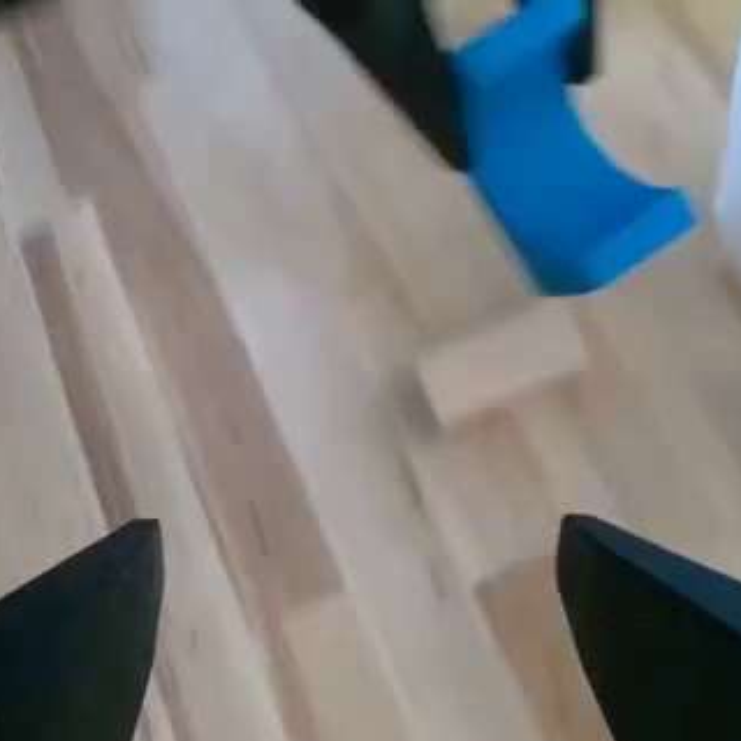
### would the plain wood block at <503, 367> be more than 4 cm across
no

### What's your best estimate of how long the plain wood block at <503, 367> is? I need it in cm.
It comes to about 6.3 cm.

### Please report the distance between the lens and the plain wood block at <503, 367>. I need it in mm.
Somewhere near 288 mm.

